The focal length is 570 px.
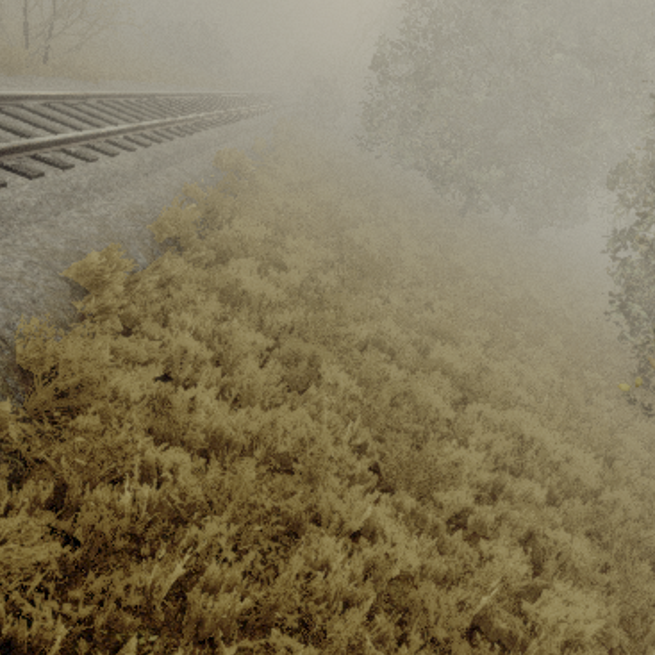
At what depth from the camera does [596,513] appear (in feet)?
22.1

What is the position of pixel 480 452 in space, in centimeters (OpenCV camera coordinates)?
(183, 149, 643)

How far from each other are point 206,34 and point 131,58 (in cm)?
1741

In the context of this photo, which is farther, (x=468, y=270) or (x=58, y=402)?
(x=468, y=270)

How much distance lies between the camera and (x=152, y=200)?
1038cm

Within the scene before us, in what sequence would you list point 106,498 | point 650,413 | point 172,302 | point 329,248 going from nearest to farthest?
point 106,498 → point 172,302 → point 650,413 → point 329,248

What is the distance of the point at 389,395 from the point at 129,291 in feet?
11.0

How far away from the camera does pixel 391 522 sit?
4.81 metres

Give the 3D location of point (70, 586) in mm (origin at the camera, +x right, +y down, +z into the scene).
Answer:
(-1604, 1670, 3782)

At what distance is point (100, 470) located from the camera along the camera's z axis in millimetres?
4353

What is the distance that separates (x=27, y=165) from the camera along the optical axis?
9.08 meters

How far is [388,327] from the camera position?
29.8ft

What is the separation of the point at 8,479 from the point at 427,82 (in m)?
20.8

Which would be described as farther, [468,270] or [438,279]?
[468,270]

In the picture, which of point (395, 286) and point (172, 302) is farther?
point (395, 286)

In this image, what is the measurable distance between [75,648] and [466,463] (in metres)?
3.76

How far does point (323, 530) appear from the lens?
174 inches

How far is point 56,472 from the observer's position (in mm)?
4304

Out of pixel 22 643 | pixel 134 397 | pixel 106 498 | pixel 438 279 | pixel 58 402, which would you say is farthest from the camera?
pixel 438 279

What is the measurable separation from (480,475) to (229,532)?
111 inches

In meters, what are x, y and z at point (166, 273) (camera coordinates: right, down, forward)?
(-1.96, -0.62, 7.81)

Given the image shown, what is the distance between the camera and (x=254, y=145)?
19.8m
